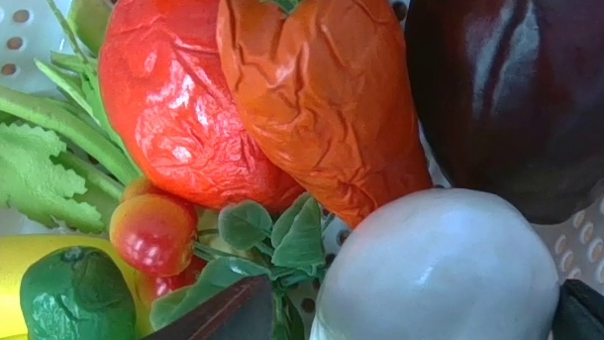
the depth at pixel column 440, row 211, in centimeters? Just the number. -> 12.9
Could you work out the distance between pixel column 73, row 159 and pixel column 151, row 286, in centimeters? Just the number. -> 7.4
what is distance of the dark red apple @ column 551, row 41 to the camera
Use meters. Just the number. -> 0.130
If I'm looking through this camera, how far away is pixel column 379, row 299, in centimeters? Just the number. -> 12.7
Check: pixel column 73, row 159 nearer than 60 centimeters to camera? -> Yes
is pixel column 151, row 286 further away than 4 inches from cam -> Yes
